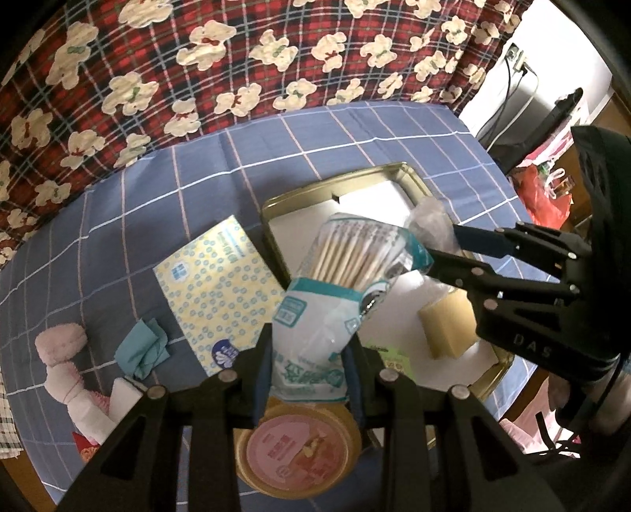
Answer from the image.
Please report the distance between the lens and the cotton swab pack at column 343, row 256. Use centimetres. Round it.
11cm.

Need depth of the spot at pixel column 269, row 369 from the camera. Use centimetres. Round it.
9cm.

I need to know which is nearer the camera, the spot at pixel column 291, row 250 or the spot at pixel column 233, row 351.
The spot at pixel column 233, row 351.

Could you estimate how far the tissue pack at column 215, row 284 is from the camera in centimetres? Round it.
18cm.

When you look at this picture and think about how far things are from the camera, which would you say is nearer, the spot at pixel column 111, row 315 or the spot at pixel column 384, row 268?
The spot at pixel column 384, row 268.

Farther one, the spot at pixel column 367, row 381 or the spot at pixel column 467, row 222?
The spot at pixel column 467, row 222.

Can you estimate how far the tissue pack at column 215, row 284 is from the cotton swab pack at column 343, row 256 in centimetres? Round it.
12cm.

